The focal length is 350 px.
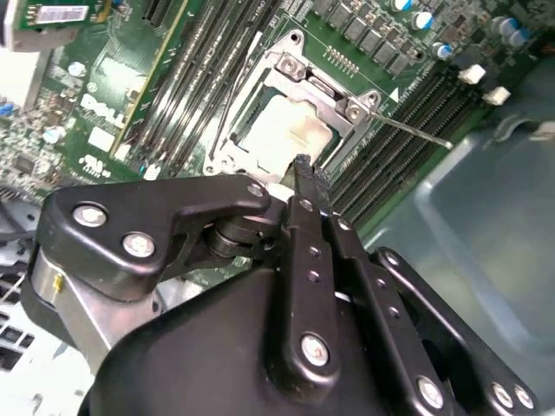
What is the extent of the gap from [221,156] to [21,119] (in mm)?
124

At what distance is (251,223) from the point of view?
0.11 meters

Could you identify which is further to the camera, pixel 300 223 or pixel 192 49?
pixel 192 49

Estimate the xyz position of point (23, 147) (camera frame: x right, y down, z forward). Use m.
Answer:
(-0.161, -0.037, 0.218)

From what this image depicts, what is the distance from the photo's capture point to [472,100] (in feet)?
0.65

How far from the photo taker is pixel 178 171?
0.722 feet

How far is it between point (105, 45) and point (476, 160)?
220mm

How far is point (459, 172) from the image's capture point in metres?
0.21

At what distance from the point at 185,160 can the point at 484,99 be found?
0.18m

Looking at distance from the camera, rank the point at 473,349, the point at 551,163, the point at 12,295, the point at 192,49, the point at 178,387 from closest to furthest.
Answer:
the point at 178,387 < the point at 473,349 < the point at 551,163 < the point at 192,49 < the point at 12,295

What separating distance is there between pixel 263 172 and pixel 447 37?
0.13 meters

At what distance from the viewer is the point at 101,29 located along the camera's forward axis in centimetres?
18.2

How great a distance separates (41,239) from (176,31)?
0.13 metres

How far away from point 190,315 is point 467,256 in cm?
15.4

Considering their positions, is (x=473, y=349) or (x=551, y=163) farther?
(x=551, y=163)

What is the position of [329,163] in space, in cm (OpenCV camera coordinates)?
(3.4, -2.7, 21.8)

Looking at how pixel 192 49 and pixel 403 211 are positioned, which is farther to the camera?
pixel 403 211

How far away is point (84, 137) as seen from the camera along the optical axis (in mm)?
214

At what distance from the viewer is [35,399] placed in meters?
0.22

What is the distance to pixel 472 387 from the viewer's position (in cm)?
8.1

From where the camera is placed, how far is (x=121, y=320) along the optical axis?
67 millimetres

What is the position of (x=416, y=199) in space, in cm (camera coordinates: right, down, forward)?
(9.2, -0.4, 22.5)

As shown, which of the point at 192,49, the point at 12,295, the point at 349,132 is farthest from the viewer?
the point at 12,295
